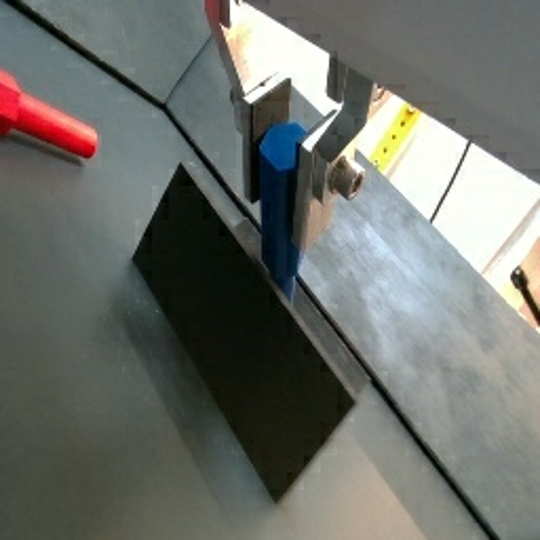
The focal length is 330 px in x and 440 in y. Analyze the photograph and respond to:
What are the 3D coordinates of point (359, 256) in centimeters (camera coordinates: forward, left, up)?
(40.7, -11.8, 1.5)

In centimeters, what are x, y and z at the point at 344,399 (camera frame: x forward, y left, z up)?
(12.7, -3.1, -3.7)

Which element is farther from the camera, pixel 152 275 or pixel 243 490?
pixel 152 275

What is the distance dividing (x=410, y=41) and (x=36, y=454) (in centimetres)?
11.5

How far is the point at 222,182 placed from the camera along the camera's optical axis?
17.23 inches

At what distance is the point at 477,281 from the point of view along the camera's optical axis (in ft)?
1.355

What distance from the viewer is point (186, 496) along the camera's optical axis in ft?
0.363

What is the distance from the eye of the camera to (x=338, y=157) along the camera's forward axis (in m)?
0.107

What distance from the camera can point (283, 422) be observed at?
5.43 inches

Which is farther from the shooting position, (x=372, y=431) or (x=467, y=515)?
(x=467, y=515)

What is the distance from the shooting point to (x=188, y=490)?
4.44 inches

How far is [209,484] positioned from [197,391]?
35 mm

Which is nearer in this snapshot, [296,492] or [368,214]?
[296,492]

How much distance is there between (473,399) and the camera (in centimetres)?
34.5

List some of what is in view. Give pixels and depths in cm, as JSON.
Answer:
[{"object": "fixture", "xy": [233, 359], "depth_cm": 15.0}]

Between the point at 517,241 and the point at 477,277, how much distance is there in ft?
0.428

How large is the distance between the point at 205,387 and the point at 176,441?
33 mm

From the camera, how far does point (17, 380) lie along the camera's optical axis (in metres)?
0.096
